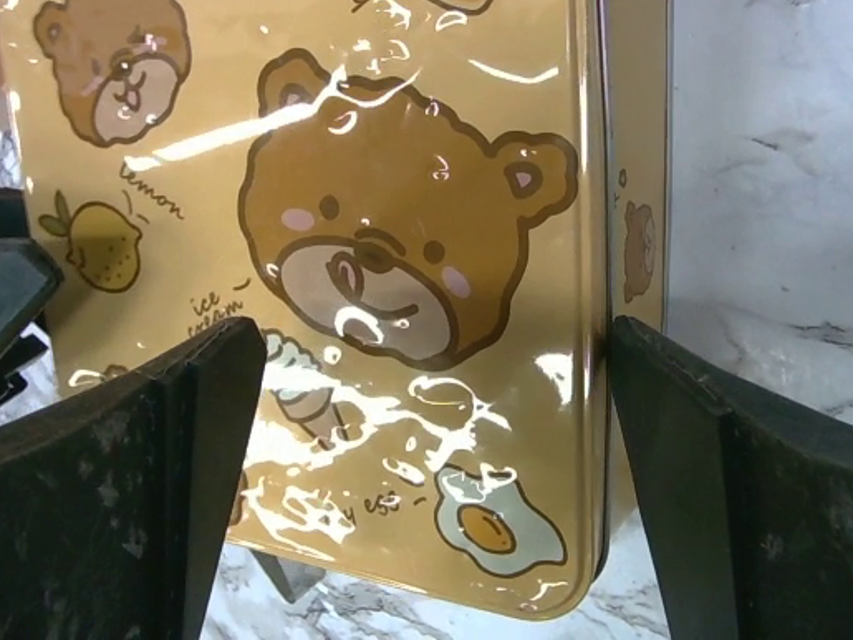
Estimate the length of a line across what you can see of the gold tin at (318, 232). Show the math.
True size: about 19.4 cm
Endpoints: (33, 232), (663, 232)
Apparent size = 663 - 33 = 630 px
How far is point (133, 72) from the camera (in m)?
0.18
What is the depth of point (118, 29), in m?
0.18
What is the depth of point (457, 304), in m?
0.15
